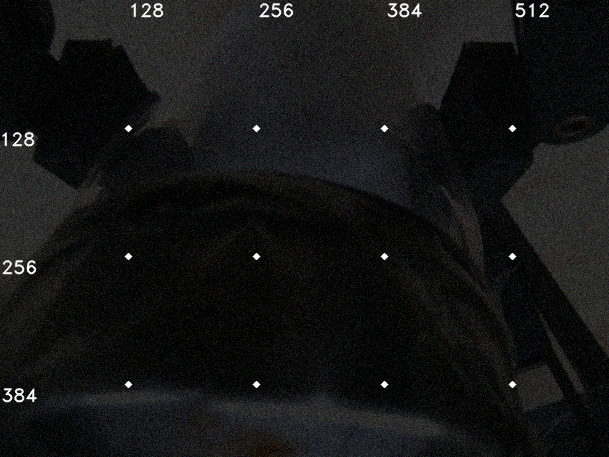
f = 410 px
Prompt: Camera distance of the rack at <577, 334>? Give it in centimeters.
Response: roughly 14.6 cm

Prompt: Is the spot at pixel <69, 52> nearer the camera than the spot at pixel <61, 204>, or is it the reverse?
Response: the spot at pixel <69, 52>

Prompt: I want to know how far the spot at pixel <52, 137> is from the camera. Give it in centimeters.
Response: roughly 7.7 cm

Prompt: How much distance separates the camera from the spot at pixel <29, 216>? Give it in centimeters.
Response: roughly 28.3 cm

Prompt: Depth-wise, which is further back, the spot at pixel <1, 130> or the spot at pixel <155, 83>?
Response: the spot at pixel <155, 83>

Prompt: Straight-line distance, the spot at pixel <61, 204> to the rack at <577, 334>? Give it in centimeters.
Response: roughly 29.3 cm

